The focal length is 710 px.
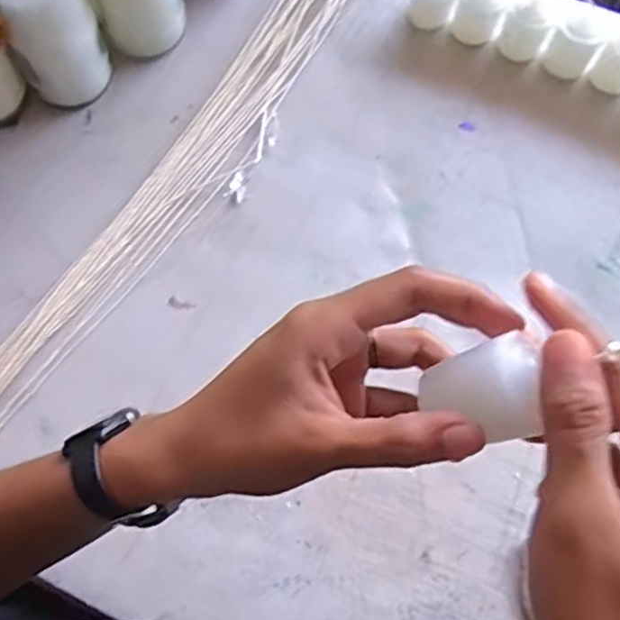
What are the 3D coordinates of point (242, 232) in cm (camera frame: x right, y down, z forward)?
(-5.3, -6.0, 54.4)

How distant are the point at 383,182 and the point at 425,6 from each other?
0.167m

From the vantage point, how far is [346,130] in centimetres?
57.1

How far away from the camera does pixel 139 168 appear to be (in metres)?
0.559

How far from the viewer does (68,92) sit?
559mm

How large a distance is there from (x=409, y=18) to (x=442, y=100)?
3.32 inches

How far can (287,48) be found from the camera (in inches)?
23.27

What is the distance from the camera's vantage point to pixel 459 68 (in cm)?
60.1

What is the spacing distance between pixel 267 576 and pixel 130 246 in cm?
25.6

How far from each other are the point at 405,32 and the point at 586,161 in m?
0.184

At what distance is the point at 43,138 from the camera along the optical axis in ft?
1.861

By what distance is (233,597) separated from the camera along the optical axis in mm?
452

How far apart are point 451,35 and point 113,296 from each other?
1.164 feet

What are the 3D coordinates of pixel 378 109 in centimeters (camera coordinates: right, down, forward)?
(5.3, -16.1, 57.7)

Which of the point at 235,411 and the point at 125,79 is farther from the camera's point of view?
the point at 125,79

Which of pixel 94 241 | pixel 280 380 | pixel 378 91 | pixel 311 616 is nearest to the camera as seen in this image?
pixel 280 380

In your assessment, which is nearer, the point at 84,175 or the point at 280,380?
the point at 280,380

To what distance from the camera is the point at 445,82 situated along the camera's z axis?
0.595 meters

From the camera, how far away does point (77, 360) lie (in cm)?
50.1

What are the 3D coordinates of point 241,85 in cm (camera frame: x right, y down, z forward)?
(-5.8, -18.5, 58.1)

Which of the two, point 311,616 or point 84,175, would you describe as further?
point 84,175

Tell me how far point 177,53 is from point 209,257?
18.9 cm

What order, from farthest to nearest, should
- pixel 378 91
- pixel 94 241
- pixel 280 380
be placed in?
pixel 378 91 > pixel 94 241 > pixel 280 380
